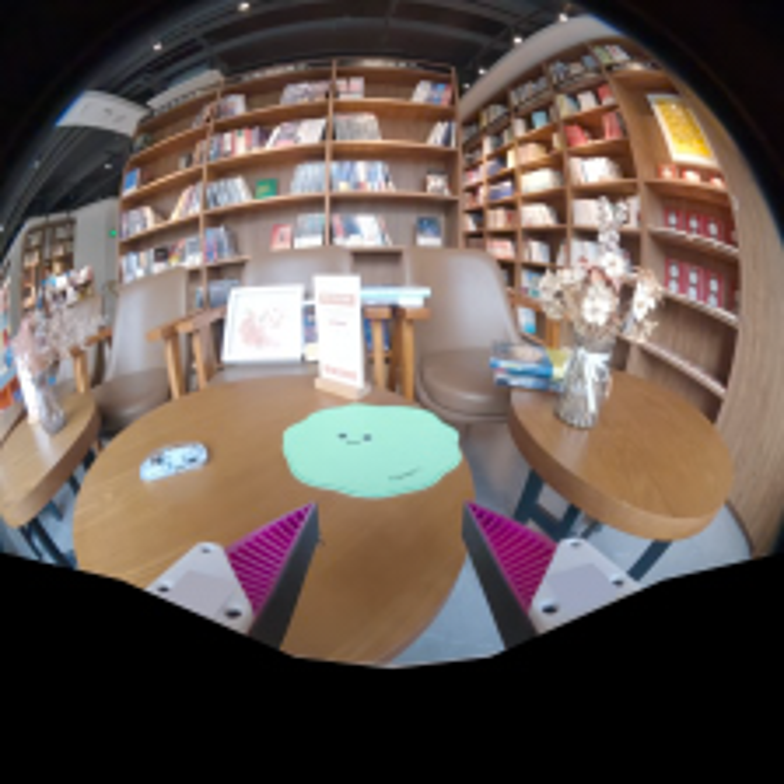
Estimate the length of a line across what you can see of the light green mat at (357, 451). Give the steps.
True size ≈ 24.2 cm
Opposite edges: (285, 451), (460, 451)
Apparent size = 460 - 285 = 175 px
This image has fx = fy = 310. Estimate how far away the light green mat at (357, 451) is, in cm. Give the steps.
Depth = focal length · true size / apparent size = 310 · 24.2 / 175 = 42.9 cm
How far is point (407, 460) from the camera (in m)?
0.392
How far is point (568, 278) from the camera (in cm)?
36.8
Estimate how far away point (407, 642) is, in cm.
18.0
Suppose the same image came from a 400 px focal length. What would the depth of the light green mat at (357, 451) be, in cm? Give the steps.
Depth = focal length · true size / apparent size = 400 · 24.2 / 175 = 55.3 cm
